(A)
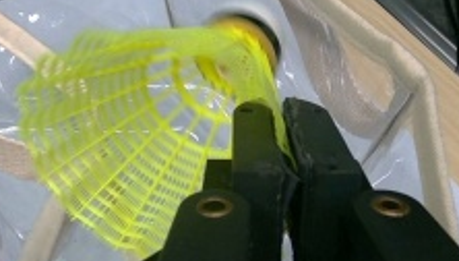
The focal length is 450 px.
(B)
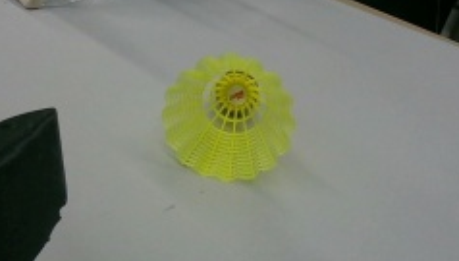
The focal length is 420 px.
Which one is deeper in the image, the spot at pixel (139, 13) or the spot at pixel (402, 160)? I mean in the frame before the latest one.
The spot at pixel (139, 13), by depth.
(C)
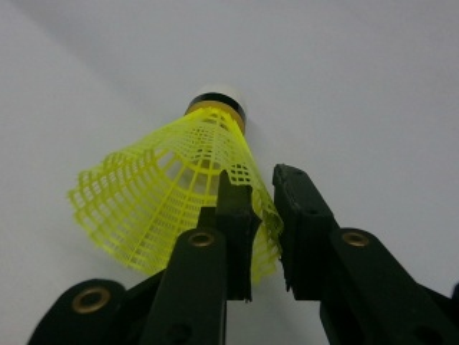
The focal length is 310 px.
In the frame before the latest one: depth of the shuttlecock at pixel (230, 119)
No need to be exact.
I'd say 244 mm.
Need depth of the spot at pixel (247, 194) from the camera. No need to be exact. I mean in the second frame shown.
The depth is 214 mm.
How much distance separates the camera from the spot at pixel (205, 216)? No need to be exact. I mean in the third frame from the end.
70 mm or so.
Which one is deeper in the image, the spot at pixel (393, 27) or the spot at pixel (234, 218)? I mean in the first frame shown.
the spot at pixel (393, 27)
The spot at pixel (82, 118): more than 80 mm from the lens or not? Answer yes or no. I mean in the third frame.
Yes.
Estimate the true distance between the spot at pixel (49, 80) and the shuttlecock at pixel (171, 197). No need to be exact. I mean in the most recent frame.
Looks like 95 mm.
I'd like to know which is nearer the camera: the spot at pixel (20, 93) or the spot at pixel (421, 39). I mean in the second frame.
Closer: the spot at pixel (20, 93)
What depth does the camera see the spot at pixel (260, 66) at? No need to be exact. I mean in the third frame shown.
Around 179 mm.
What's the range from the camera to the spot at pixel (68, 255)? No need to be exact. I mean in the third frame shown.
115 mm, roughly.
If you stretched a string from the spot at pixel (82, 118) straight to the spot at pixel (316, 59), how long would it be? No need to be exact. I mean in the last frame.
Around 136 mm, point to point.
